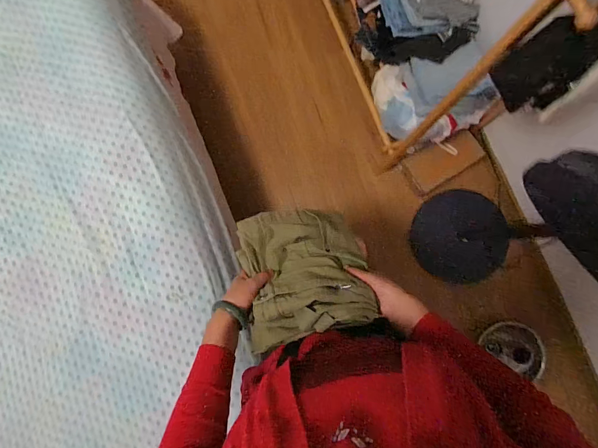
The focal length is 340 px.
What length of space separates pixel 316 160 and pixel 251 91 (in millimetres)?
443

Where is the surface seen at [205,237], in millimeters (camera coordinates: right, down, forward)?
(-254, 37, 910)

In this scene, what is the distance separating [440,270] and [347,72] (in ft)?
3.113

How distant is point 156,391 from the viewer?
820 millimetres

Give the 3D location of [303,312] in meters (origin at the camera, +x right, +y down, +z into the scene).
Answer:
(0.008, 0.145, 0.548)

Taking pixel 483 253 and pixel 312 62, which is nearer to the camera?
pixel 483 253

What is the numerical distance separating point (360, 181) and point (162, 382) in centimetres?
100.4

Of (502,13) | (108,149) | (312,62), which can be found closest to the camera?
(108,149)

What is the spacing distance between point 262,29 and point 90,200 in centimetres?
112.0

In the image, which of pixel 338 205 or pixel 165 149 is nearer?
pixel 165 149

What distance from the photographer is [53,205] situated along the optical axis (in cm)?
87.2

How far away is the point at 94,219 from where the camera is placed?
0.859m

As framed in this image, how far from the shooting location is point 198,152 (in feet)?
4.039

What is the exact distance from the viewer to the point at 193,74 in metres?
1.509

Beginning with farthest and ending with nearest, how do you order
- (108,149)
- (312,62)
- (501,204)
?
(312,62)
(501,204)
(108,149)

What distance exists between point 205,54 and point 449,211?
1.268 metres

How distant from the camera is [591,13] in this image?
1.522 ft

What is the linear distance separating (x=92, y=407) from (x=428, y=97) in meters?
1.288

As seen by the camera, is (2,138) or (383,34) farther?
(383,34)

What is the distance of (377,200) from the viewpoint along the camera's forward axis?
1397mm

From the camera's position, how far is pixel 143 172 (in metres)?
0.870

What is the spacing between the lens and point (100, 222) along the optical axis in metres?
0.857

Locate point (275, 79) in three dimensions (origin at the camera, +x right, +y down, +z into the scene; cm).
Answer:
(-10.5, -66.0, 152.6)
